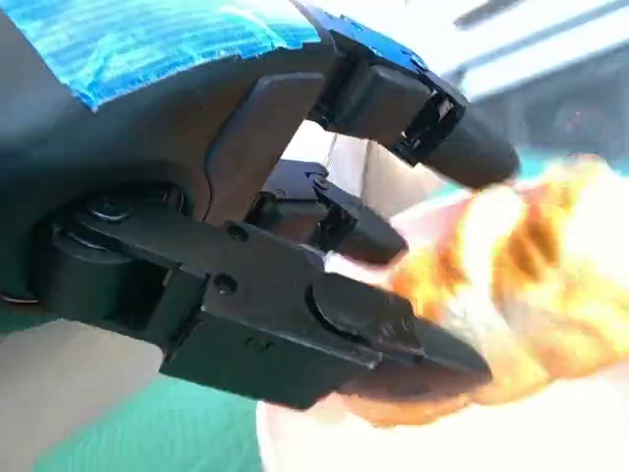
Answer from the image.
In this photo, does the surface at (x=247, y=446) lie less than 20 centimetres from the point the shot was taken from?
No.
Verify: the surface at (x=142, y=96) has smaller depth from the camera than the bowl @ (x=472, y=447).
Yes.
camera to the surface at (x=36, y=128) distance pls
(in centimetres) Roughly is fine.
5 centimetres.
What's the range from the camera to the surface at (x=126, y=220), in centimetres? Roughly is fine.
Looks like 6 centimetres.
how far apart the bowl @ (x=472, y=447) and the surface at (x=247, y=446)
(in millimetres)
Just about 153 millimetres.
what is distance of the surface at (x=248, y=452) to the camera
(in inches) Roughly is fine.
11 inches.
